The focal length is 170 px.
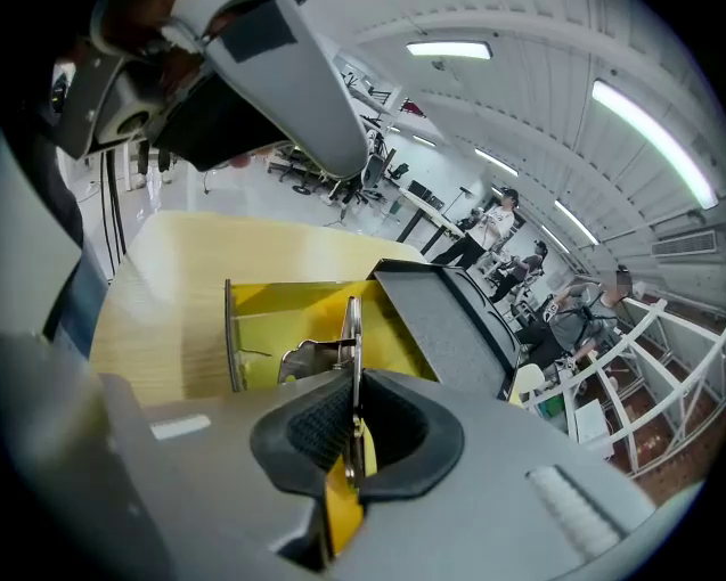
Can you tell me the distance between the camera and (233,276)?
30.26 inches

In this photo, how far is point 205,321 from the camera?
1.871 ft

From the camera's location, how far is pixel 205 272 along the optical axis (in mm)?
693

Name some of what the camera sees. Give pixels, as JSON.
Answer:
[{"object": "small metal implement", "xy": [350, 324]}, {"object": "open yellow container", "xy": [267, 305]}]

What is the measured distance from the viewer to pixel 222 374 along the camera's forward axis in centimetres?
49.7

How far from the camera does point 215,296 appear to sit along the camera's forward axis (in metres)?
0.658
